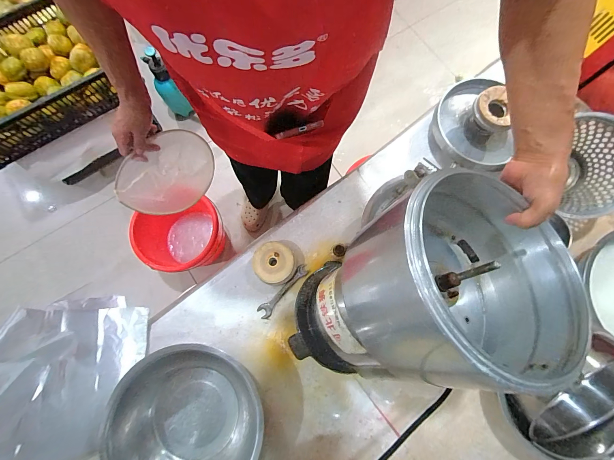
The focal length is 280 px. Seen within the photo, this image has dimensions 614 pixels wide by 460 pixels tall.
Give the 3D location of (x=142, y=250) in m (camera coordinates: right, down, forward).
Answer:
(-0.590, 0.074, 1.014)

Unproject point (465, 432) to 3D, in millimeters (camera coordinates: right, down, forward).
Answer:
(359, 461, 641)

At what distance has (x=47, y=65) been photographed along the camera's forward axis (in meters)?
1.01

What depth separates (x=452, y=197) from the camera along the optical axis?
42.8 cm

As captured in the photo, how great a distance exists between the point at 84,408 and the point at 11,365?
159mm

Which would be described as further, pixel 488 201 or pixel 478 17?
pixel 478 17

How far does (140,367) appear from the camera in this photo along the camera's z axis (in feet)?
1.94

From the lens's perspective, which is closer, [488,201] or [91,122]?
[488,201]

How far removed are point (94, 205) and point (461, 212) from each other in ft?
4.83

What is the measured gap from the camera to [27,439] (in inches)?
18.37

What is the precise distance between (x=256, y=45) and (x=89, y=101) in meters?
1.09

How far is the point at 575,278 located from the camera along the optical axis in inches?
13.16

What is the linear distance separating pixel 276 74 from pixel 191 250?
1.03 metres

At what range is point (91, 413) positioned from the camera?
0.56 metres

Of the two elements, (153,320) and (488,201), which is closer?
(488,201)

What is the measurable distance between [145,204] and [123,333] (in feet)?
1.01

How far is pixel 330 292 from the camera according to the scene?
0.50 metres

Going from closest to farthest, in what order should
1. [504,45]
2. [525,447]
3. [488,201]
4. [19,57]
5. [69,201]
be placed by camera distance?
[504,45] → [488,201] → [525,447] → [19,57] → [69,201]

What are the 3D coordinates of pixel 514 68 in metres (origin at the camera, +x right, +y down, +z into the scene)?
(0.246, -0.192, 0.335)

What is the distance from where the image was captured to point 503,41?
0.33 meters

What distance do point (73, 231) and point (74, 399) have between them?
957 millimetres

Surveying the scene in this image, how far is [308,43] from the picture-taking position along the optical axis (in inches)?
9.73

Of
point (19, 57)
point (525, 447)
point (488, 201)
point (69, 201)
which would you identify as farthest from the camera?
point (69, 201)
